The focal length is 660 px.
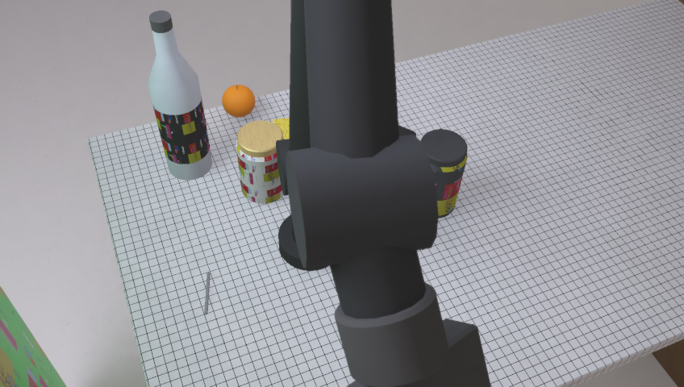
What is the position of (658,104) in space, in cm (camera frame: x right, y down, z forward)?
(62.3, -17.5, 129.5)

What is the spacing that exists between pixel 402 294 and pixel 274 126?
0.658m

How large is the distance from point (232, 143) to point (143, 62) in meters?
1.805

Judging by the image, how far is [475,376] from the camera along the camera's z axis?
479mm

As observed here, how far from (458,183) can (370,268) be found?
65.0cm

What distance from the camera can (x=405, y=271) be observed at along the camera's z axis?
1.360 feet

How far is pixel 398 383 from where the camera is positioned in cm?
41.8

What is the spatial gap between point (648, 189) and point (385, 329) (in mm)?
897

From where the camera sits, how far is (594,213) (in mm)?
1106

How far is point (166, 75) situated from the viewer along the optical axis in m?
0.968

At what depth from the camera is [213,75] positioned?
276.3 centimetres

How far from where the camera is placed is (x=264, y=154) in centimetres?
100.5

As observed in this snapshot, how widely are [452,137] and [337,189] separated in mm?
655

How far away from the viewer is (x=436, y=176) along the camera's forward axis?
1004 millimetres

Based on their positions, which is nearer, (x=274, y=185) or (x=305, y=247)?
(x=305, y=247)

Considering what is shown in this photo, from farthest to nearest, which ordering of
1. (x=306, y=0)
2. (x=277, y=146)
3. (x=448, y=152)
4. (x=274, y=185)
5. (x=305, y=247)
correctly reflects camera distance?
(x=274, y=185) → (x=448, y=152) → (x=277, y=146) → (x=306, y=0) → (x=305, y=247)

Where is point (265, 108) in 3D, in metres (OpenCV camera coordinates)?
(-0.145, -0.162, 1.249)

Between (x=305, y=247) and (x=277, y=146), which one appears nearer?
(x=305, y=247)

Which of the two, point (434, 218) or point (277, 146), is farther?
point (277, 146)

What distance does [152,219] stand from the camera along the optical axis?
3.497ft

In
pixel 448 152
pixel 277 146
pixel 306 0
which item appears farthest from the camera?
pixel 448 152

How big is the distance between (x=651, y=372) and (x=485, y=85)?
1.159 m

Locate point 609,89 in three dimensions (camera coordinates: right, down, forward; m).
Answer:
(0.536, -0.208, 1.319)
